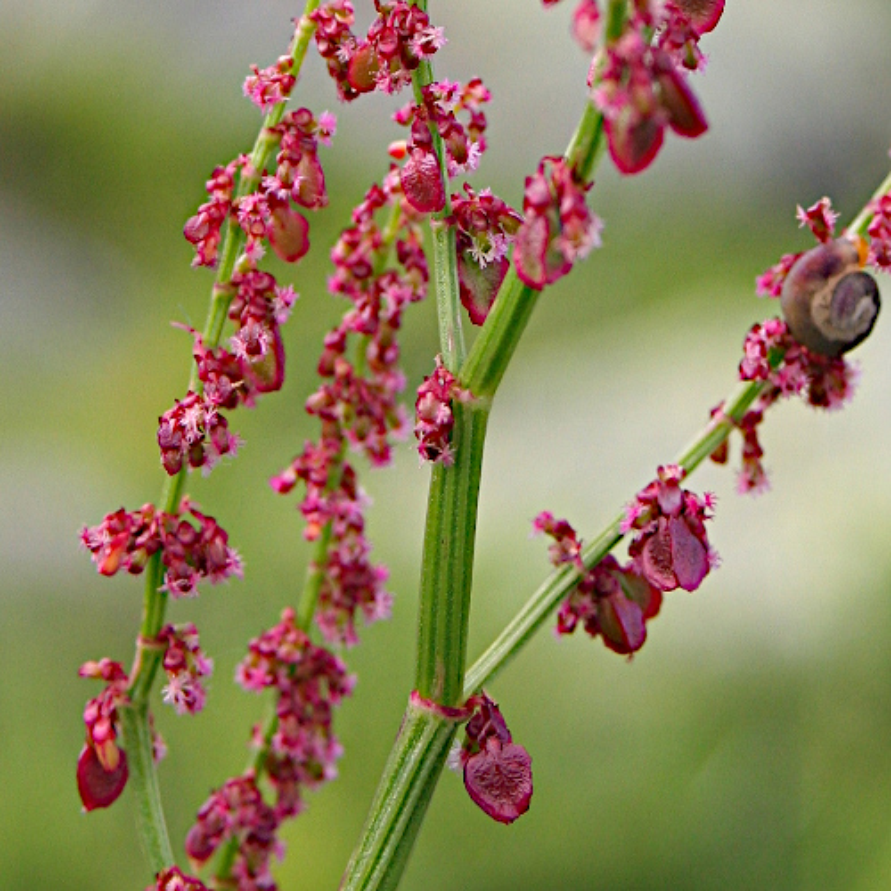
From the viewpoint of this photo, the magenta flower near (102, 738) is eleven centimetres away.
In the real scene, the green stem near (599, 549) and the slender stalk near (171, 499) are separated by two centimetres, point to point.
Straight-line distance, the thick green stem near (451, 562) to the magenta flower near (102, 738): two centimetres.
The distance between the lens and the slender stalk near (171, 499) is ten centimetres.
Along the camera's viewing axis, the red flower cluster near (357, 405) is eleven centimetres out.
